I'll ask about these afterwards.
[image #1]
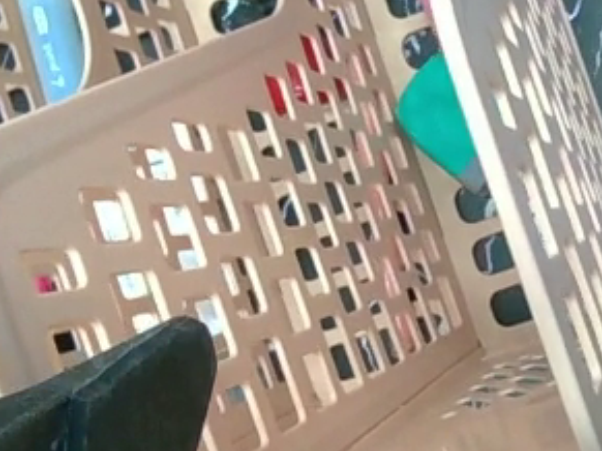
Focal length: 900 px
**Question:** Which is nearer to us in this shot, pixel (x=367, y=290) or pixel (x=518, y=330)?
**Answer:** pixel (x=367, y=290)

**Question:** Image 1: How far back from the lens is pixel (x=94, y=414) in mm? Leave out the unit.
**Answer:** 114

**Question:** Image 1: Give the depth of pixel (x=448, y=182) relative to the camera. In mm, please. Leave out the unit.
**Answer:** 389

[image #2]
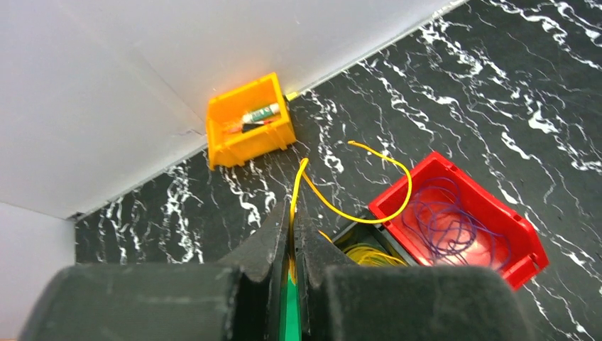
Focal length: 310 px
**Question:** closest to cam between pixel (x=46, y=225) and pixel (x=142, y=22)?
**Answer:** pixel (x=142, y=22)

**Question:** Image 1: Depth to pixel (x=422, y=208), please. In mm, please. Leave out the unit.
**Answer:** 381

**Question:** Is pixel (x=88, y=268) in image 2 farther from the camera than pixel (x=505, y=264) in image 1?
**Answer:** no

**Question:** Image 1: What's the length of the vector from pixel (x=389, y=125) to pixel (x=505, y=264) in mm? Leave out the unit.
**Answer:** 78

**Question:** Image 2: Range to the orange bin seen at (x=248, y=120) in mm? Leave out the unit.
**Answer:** 610

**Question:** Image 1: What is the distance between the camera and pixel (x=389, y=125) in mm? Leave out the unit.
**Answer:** 379

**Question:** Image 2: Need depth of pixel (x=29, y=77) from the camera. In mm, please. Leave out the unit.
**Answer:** 444

